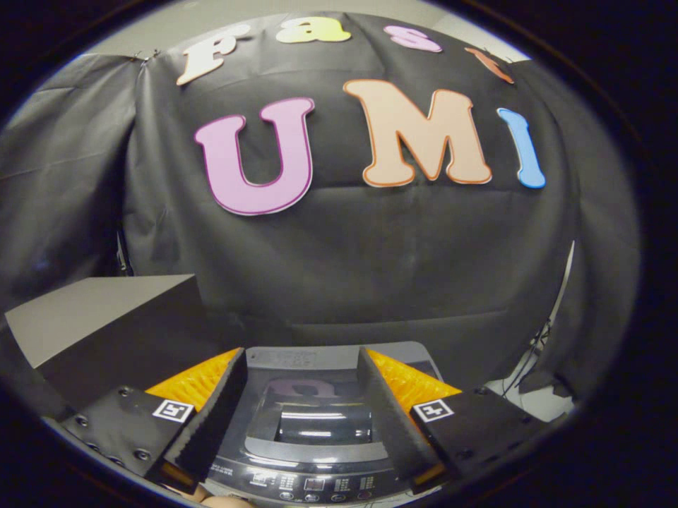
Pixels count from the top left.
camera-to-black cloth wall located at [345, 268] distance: 0.515 m
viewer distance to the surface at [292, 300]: 0.542 m
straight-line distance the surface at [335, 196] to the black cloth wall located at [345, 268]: 0.181 m
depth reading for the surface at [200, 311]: 0.312 m
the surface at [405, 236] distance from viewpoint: 0.492 m
